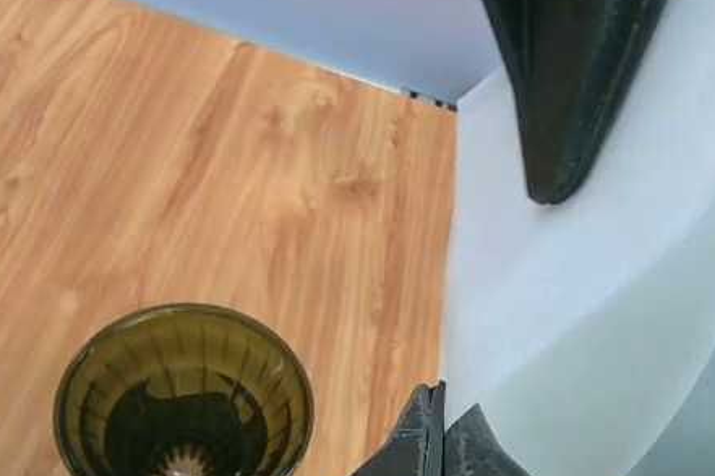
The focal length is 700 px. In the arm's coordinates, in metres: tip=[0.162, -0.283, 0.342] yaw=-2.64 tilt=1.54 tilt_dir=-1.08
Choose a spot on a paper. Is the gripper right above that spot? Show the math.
Paper: at (590, 280)
Spot straight below the gripper: (442, 401)
Error right in the picture ≈ 0.015 m
Error up in the picture ≈ 0.004 m
Picture right, in the arm's axes = (cos(yaw), sin(yaw)) = (cos(-2.64), sin(-2.64)) = (-0.877, -0.481)
Picture up, in the arm's axes = (-sin(yaw), cos(yaw)) = (0.481, -0.877)
Move = error right * picture right + error up * picture up = 0.015 * (-0.877, -0.481) + 0.004 * (0.481, -0.877) = (-0.011, -0.011) m
New position = tip + move = (0.162, -0.283) + (-0.011, -0.011) = (0.151, -0.294) m
Distance to move = sqrt((-0.011)^2 + (-0.011)^2) = 0.016 m
Lined up (within 0.02 m)? 0.016 < 0.02, so yes
